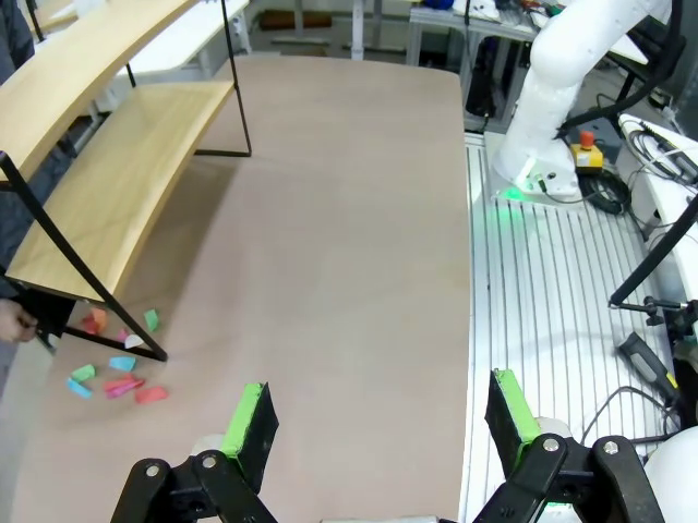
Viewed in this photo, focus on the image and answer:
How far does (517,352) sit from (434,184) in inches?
13.01

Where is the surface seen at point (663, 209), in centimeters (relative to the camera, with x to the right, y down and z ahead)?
(72.8, -13.8, 72.2)

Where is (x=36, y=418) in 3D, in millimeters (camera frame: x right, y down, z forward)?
(-463, 220, 414)

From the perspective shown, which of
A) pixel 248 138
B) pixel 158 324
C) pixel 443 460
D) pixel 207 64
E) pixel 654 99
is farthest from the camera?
pixel 654 99

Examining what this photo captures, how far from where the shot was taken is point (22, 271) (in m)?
0.36

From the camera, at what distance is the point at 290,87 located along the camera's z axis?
83.3 cm

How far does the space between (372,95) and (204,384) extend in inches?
26.60

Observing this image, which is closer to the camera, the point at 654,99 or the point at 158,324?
the point at 158,324

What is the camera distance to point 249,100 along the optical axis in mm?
803

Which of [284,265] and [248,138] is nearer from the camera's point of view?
[284,265]

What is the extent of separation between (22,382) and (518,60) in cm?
272.4

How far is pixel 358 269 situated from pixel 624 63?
248.1cm

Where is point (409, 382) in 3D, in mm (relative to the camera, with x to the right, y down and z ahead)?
(70, 143, 477)

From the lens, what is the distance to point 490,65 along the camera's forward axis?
2178 millimetres

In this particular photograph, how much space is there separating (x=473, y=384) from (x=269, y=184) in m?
0.48

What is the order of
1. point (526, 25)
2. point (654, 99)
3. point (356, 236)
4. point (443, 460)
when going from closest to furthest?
point (443, 460) < point (356, 236) < point (526, 25) < point (654, 99)

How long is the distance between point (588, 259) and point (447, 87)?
508 mm

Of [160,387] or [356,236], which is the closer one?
[160,387]

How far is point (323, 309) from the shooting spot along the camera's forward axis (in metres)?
0.53

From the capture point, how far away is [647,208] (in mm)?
797

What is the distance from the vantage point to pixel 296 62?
0.90 meters

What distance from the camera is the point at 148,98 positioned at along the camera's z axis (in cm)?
54.8

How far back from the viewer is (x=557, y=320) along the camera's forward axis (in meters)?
0.68
